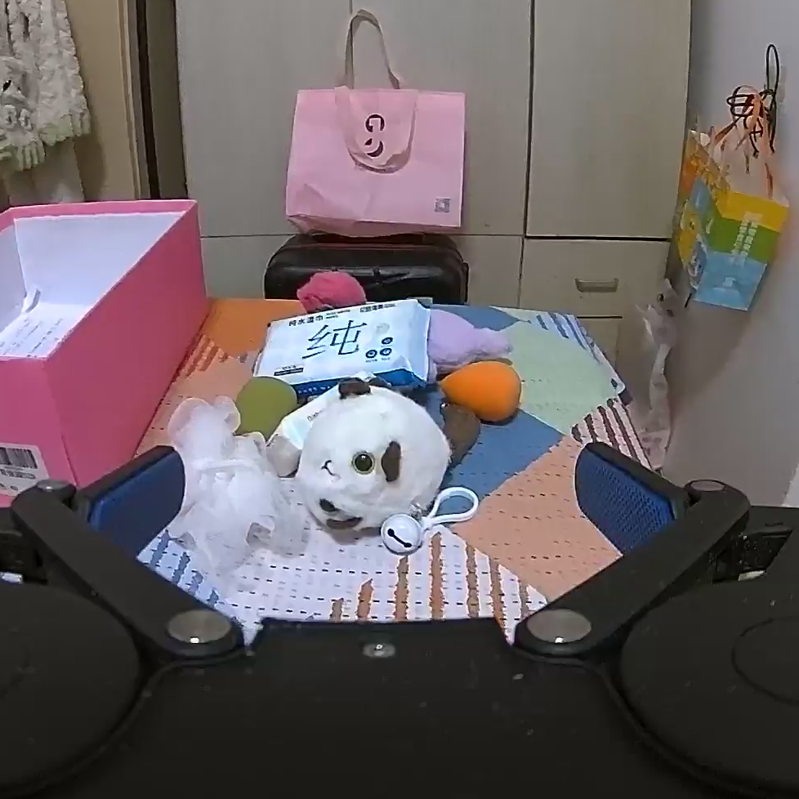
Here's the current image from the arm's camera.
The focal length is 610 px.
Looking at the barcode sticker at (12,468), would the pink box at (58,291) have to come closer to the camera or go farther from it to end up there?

Closer.

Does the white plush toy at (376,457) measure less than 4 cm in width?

Nope.

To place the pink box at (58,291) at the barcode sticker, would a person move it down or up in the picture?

Down.

